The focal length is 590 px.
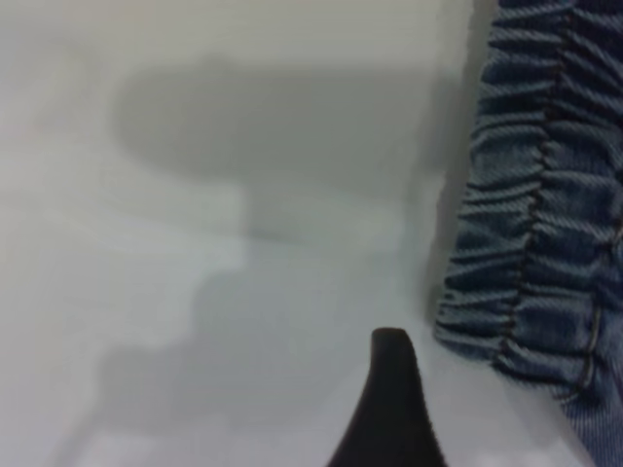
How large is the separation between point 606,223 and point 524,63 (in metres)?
0.04

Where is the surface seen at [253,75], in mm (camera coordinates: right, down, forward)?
(-17, -44, 161)

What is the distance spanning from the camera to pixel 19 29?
0.15 meters

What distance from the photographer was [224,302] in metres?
0.17

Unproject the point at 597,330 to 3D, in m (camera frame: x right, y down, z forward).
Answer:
(0.072, 0.024, 0.156)

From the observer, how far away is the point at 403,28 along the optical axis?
16.4 centimetres

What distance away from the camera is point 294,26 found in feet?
0.53

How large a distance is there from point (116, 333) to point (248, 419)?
4.6 cm

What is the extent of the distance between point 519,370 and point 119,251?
11.2 centimetres

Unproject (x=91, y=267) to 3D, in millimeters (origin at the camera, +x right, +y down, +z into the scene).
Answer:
(-62, 7, 164)

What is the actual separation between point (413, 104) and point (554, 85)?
3.7cm

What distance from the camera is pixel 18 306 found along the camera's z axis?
0.16 meters

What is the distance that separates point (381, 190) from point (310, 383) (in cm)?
6.1

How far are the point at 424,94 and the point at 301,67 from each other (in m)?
0.04

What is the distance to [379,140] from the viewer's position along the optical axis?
16.8 cm

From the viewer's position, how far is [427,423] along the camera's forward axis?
3.58 inches

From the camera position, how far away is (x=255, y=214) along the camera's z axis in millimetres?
167

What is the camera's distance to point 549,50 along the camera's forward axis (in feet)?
0.48
